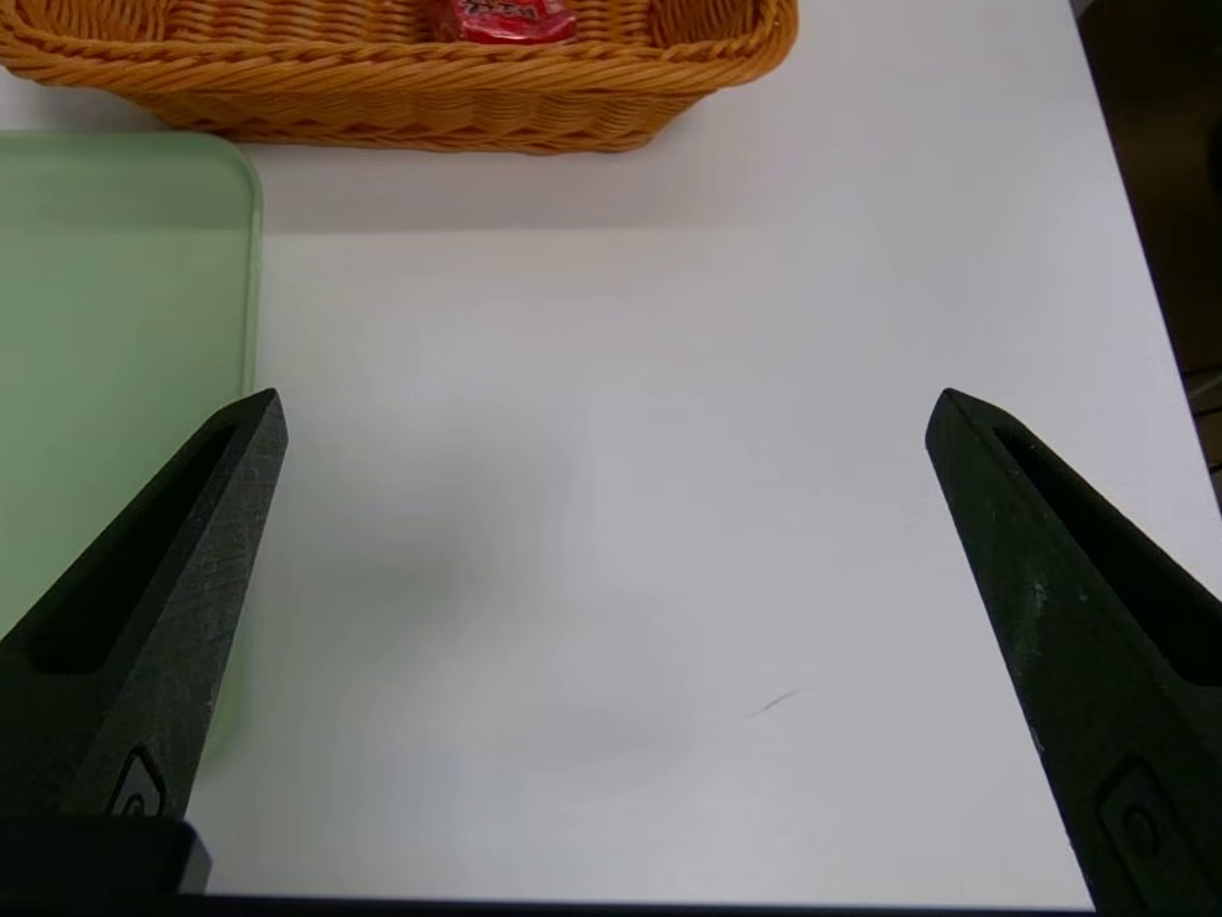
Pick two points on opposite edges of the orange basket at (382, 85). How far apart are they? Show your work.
Real size ≈ 27.3 cm
Edges: (4, 67), (776, 67)
Size in pixels = 776 − 4 = 772 px
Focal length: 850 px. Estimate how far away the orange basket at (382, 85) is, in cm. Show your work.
Depth = focal length × real size ÷ size in pixels = 850 × 27.3 ÷ 772 = 30.1 cm
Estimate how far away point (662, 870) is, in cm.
29.5
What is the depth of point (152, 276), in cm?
35.5
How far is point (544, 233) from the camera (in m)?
0.375
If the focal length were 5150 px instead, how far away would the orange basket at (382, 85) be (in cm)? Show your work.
Depth = focal length × real size ÷ size in pixels = 5150 × 27.3 ÷ 772 = 182.1 cm
